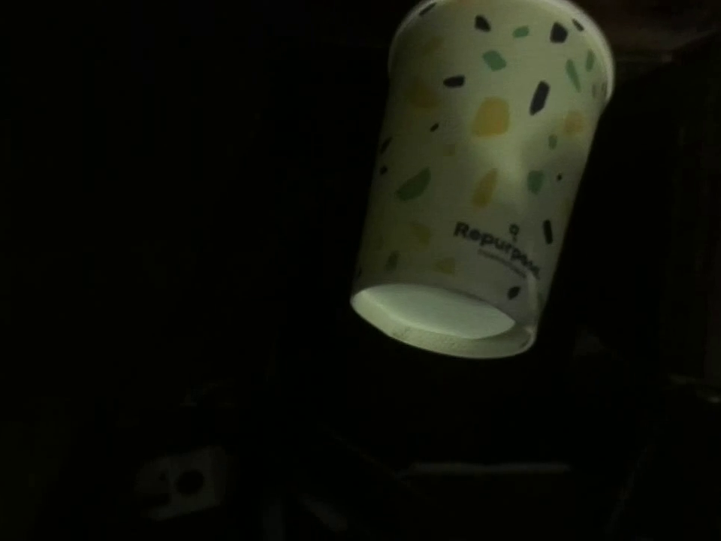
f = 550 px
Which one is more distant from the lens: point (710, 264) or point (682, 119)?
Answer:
point (682, 119)
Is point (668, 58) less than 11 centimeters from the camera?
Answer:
no
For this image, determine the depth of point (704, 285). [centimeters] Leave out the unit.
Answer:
16.3
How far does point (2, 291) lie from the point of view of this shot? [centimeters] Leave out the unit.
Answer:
21.3
